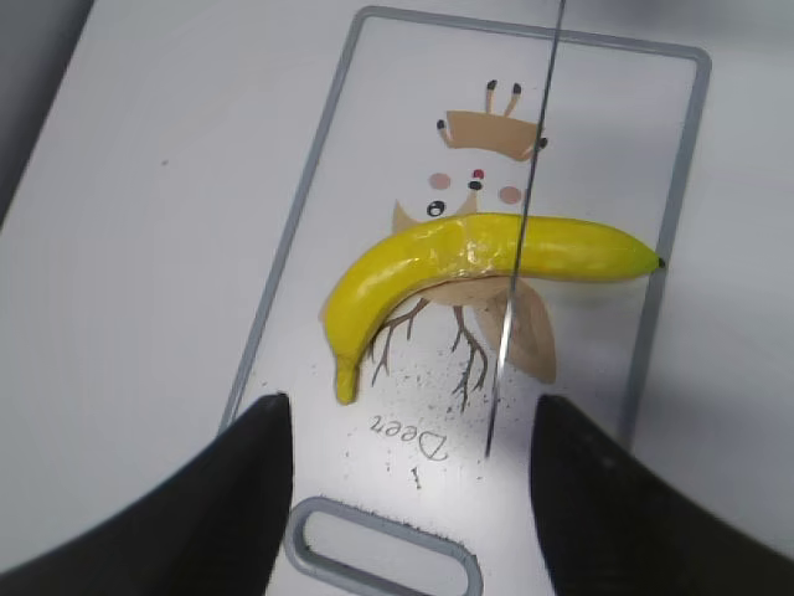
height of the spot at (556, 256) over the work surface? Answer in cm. 3.3
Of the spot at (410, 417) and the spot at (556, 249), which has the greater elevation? spot at (556, 249)
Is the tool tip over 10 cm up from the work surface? yep
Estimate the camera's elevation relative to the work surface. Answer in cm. 33.9
